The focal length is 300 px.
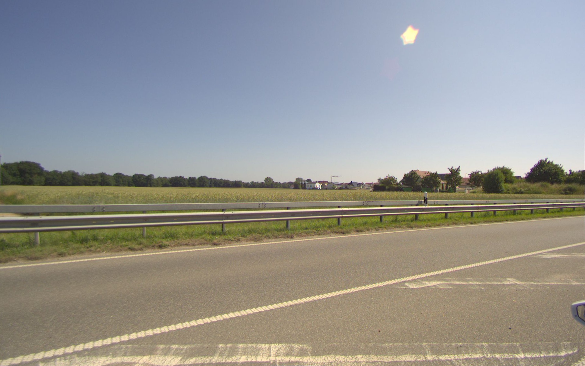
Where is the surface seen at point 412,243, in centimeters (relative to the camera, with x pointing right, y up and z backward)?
(299, -142, -761)

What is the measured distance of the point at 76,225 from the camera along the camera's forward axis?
20.8ft

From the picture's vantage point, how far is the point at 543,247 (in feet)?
24.7

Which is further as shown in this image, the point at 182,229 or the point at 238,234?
the point at 182,229

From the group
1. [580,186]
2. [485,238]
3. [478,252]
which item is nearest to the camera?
[478,252]

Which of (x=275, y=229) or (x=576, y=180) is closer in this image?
(x=275, y=229)

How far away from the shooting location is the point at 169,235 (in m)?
7.26

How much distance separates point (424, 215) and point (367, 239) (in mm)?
6850

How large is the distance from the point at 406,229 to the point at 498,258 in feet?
12.2

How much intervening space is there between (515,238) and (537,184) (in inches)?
3470

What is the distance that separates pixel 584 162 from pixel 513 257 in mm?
92980

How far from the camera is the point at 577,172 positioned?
73.8 m

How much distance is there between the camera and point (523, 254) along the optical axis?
22.0 ft

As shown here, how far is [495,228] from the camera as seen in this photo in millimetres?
10674

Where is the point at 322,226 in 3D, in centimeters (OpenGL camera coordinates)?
(86, -123, -922)

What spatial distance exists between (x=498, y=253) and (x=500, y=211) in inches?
420

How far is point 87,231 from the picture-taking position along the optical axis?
7.25 m

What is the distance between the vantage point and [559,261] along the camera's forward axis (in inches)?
243

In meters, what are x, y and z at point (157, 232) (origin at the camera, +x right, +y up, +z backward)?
(-3.74, -1.24, -8.21)

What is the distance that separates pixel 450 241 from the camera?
8005 millimetres

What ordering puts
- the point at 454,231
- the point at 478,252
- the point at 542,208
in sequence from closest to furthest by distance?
the point at 478,252 → the point at 454,231 → the point at 542,208

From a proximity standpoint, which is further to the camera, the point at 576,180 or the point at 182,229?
the point at 576,180

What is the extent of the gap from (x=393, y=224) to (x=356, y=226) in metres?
1.83
